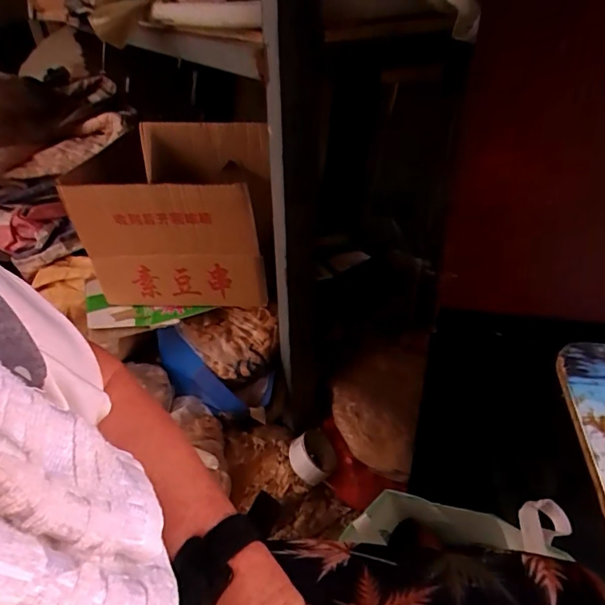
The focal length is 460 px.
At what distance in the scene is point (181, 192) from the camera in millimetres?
653

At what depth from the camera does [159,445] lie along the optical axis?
12.34 inches

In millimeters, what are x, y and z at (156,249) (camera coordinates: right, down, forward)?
(-226, -83, 716)

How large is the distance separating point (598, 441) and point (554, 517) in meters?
0.306

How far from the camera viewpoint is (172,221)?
680mm

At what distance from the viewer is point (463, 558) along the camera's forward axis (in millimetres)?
356

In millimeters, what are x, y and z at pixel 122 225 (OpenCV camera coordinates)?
(-269, -114, 688)

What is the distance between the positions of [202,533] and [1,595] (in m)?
0.149

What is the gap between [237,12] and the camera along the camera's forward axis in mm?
548

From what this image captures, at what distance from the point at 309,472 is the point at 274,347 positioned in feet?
0.716

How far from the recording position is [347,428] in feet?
2.708

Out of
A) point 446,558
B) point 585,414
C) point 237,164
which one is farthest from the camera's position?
point 237,164

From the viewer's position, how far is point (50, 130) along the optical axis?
103.9 centimetres

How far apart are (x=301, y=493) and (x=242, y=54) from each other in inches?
26.74

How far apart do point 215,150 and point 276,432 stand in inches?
21.22

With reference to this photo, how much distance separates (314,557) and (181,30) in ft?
2.404

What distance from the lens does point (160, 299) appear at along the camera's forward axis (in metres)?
0.789

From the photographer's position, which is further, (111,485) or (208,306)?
(208,306)

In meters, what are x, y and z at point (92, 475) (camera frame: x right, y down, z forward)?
(-0.098, 0.081, 0.215)

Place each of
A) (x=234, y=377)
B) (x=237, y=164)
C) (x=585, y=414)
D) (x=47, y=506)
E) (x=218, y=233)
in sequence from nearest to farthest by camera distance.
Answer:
(x=47, y=506)
(x=585, y=414)
(x=218, y=233)
(x=234, y=377)
(x=237, y=164)

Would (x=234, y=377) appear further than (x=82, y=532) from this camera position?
Yes

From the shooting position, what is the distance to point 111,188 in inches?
25.57

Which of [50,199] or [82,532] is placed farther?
[50,199]
